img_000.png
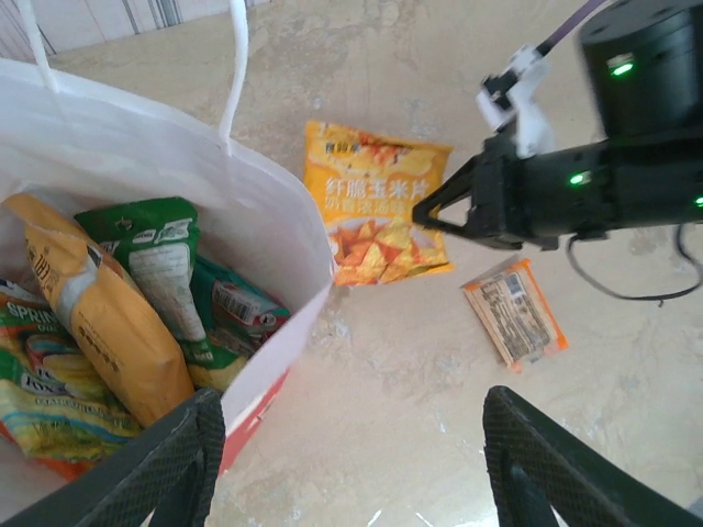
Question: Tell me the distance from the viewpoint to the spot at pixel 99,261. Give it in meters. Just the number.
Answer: 0.228

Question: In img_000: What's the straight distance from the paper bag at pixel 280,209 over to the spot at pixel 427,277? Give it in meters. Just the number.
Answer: 0.276

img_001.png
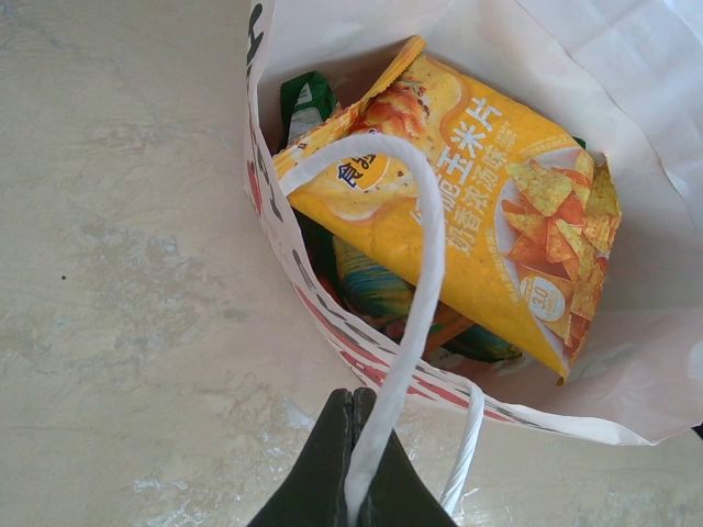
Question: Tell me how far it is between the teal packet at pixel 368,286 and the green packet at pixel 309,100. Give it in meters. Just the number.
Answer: 0.104

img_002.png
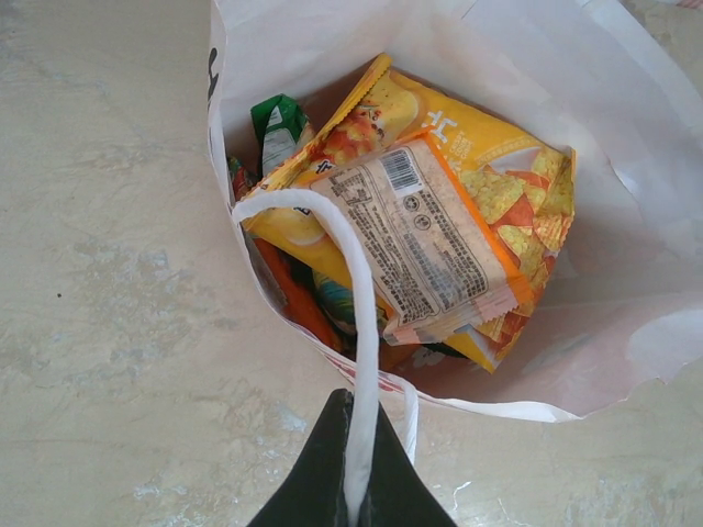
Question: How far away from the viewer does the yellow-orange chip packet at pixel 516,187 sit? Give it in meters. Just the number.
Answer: 0.220

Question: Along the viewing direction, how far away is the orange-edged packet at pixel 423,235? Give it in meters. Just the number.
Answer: 0.199

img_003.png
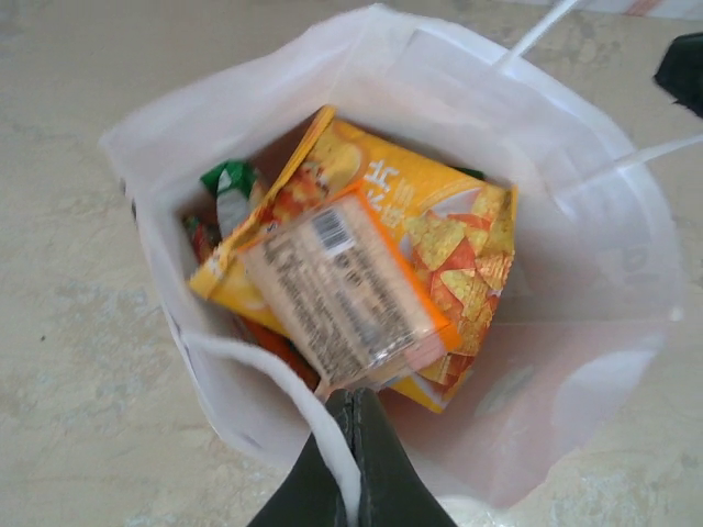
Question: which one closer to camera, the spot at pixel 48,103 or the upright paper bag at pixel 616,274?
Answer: upright paper bag at pixel 616,274

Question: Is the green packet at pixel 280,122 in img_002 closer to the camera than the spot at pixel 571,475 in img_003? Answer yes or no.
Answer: yes

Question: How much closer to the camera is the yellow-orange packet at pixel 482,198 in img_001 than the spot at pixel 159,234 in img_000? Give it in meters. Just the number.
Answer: 0.064

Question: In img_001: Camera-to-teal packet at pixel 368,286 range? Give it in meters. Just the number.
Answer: 0.212

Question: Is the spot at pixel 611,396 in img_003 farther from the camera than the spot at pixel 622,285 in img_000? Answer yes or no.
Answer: no

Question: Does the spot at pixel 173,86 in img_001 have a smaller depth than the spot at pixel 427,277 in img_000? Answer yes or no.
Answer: yes

